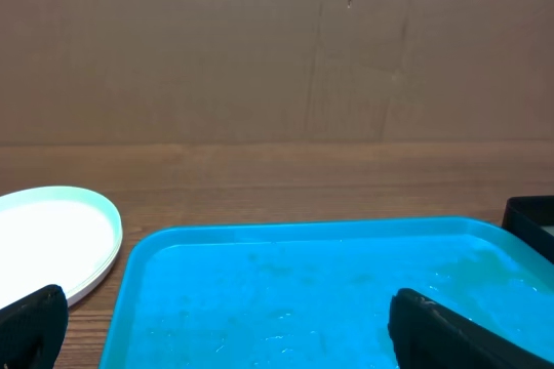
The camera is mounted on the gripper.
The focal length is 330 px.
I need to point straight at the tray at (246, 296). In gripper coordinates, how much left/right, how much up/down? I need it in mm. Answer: 16 mm right / 151 mm down
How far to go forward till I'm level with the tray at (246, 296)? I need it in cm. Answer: 15.5 cm
